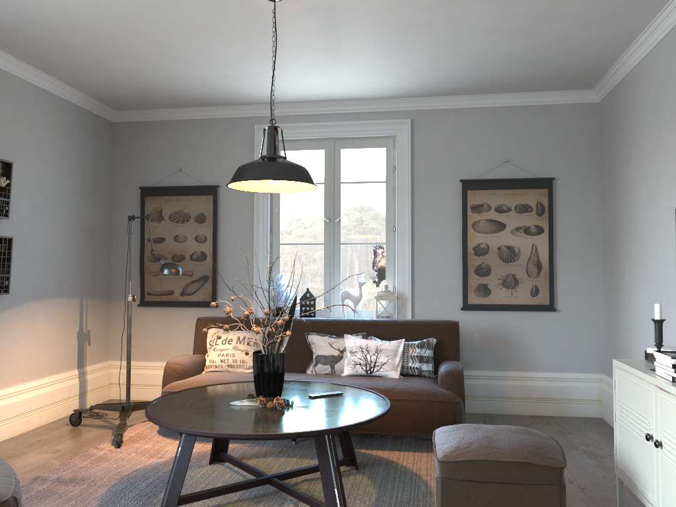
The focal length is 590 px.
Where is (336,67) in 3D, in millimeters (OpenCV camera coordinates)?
(-12, -1372, 4413)

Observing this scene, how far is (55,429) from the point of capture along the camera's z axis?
14.6 ft

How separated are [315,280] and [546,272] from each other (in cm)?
201

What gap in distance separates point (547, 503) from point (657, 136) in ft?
8.14

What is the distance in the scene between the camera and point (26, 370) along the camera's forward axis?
4.44 metres

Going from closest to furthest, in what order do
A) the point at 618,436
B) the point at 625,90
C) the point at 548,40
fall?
the point at 618,436, the point at 548,40, the point at 625,90

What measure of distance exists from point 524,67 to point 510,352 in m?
2.33

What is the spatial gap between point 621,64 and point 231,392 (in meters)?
3.56

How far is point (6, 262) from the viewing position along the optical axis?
419 centimetres

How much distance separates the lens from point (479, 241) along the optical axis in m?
5.05

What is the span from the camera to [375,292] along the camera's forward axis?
5261mm

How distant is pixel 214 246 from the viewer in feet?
17.8

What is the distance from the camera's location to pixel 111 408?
173 inches

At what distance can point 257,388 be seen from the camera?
3.15m

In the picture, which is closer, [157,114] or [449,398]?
[449,398]

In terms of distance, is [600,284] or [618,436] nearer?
[618,436]

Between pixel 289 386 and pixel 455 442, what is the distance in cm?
130

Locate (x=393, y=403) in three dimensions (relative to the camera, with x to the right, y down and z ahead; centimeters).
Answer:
(36, 101, 383)

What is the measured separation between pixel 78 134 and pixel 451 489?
14.1 feet

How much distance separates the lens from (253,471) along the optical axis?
328cm

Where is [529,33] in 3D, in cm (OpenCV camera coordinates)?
(123, -140, 378)

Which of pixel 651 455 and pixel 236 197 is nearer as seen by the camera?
pixel 651 455

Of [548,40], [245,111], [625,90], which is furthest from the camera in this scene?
[245,111]
